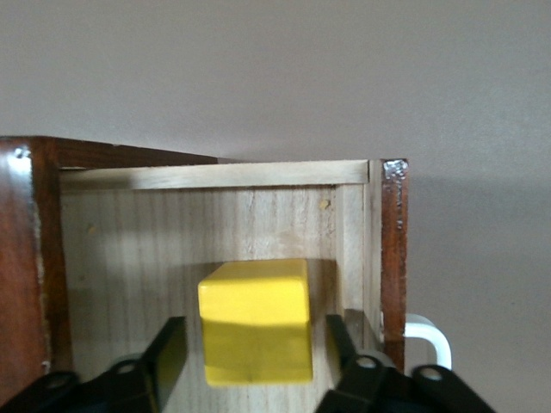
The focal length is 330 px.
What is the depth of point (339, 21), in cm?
28.6
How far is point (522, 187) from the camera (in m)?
0.28
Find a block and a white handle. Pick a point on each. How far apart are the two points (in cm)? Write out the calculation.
Block: at (255, 320), depth ~ 14.7 cm
White handle: at (428, 332), depth ~ 15.9 cm
Offset in the image plane ~ 8.3 cm
Depth offset = 15.9 - 14.7 = 1.2 cm
Distance = sqrt(offset in the image plane**2 + depth offset**2) = sqrt(8.3**2 + 1.2**2) = 8.4 cm
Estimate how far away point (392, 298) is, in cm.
12.4
